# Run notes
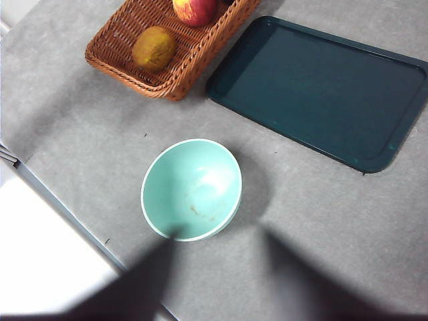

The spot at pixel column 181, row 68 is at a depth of 398 mm.
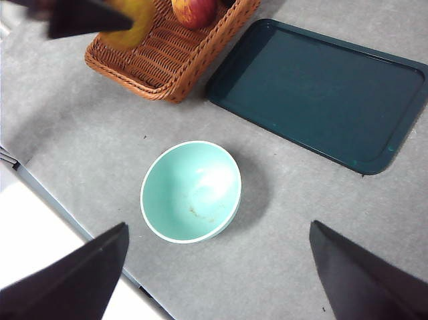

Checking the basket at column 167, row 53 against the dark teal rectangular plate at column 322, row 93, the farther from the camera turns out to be the basket.
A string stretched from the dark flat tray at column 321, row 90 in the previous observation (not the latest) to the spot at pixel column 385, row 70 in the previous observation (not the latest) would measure 80 mm.
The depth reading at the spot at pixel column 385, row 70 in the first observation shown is 383 mm.
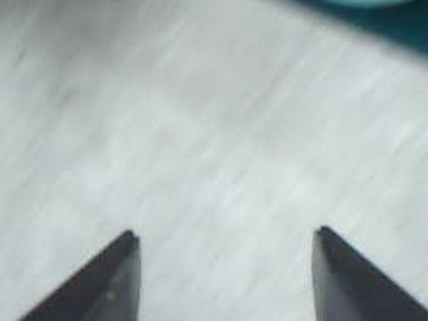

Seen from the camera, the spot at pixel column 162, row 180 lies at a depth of 355 mm.
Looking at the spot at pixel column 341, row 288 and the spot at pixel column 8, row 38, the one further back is the spot at pixel column 8, row 38.
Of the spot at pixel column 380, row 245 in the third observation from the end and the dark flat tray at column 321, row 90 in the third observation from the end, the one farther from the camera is the dark flat tray at column 321, row 90 in the third observation from the end.
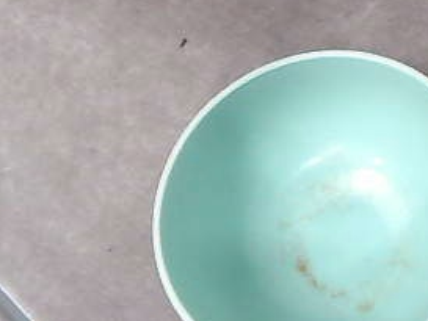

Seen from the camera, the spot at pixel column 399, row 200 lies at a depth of 289 mm.
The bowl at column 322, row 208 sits 300 mm from the camera.
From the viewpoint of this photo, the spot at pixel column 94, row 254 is 337 mm away.
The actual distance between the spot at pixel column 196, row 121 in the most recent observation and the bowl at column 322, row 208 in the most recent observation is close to 67 mm.
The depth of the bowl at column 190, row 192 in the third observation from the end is 394 mm.
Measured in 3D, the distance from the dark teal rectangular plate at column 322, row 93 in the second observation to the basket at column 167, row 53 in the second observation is 257 mm.
